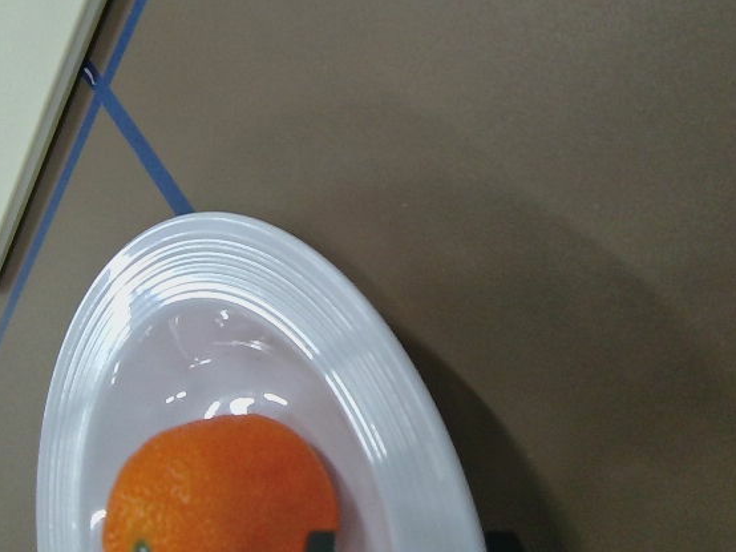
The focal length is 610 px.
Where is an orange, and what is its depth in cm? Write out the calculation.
Location: (222, 484)
Edge pixels: (116, 483), (331, 483)
Span in pixels = 331 - 116 = 215 px
Real span ≈ 6.1 cm
Distance from the camera = focal length * real span / span in pixels = 610 * 6.1 / 215 = 17.3 cm
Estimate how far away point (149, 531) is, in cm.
16.0
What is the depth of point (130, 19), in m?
0.31
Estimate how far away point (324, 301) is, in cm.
16.3
